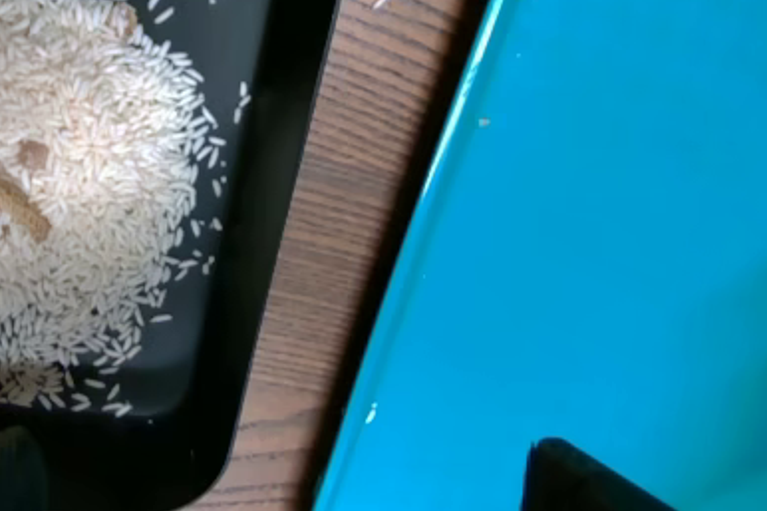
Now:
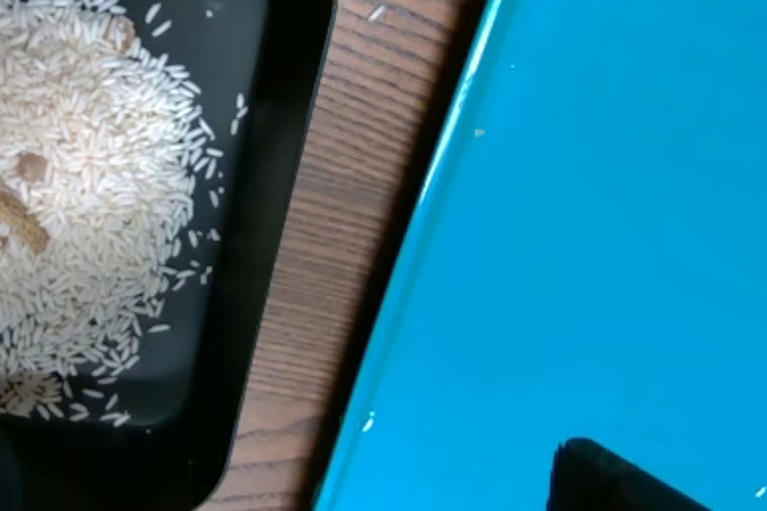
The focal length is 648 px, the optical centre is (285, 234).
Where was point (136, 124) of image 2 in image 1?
[138, 112]
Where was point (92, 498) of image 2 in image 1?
[94, 488]
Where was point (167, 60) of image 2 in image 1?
[170, 48]
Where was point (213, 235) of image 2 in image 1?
[215, 225]
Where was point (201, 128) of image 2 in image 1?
[204, 116]
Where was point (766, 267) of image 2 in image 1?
out of view
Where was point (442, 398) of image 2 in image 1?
[444, 390]
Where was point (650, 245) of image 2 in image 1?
[655, 237]
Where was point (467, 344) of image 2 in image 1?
[471, 336]
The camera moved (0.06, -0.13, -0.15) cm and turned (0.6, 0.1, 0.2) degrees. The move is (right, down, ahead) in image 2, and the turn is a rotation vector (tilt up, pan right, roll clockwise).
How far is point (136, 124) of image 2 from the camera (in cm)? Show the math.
In image 1: (138, 112)
Lens distortion: small
Corrected for the turn = (138, 112) rotated by (-0.6, -0.1, -0.2) degrees = (137, 119)
Parallax in y = 119 - 124 = -5 px, too small to triangulate
Estimated depth: about 20.1 cm
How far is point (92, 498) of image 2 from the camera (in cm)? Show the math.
In image 1: (94, 488)
Lens distortion: small
Corrected for the turn = (94, 488) rotated by (-0.6, -0.1, -0.2) degrees = (93, 497)
Parallax in x = 93 - 92 = 1 px, too small to triangulate
Estimated depth: about 21.0 cm
